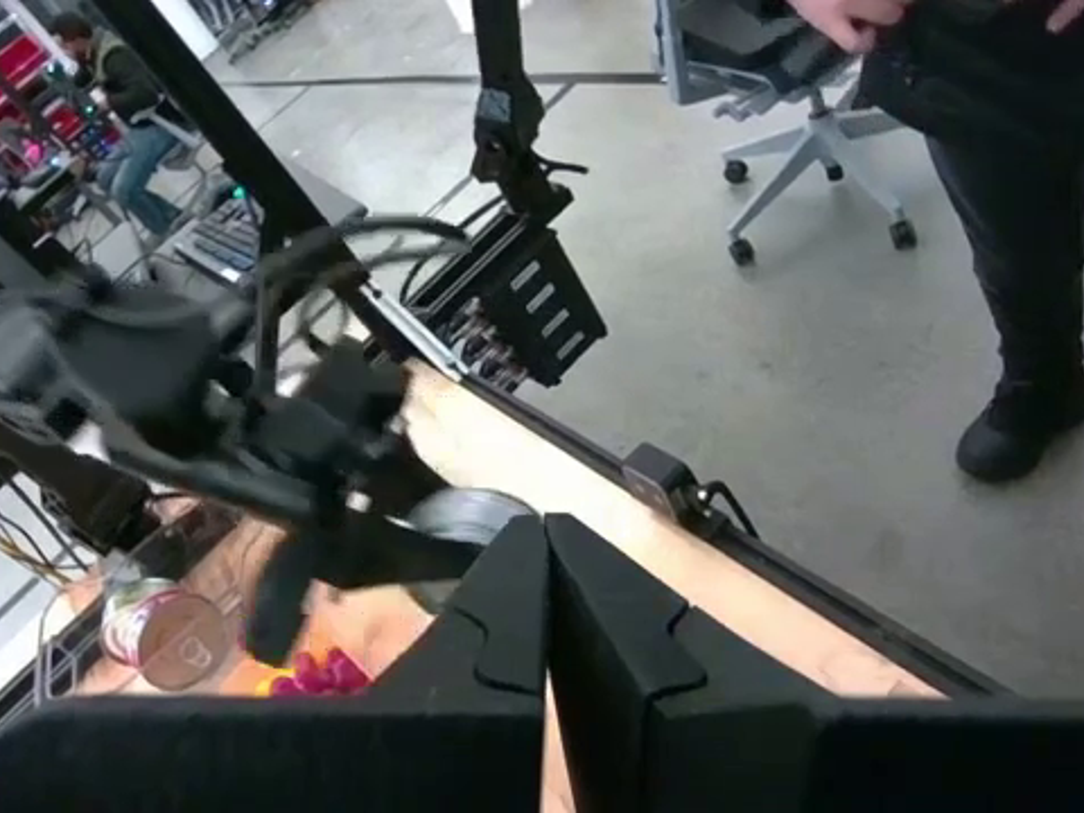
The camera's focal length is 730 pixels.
(1) How long is it, the tuna can located at (163,624) in cm? Answer in JSON.
Solution: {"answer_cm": 12.5}
(2) From the camera, how far is the tuna can located at (163,624) in cm? Answer in JSON.
Solution: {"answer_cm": 64.4}
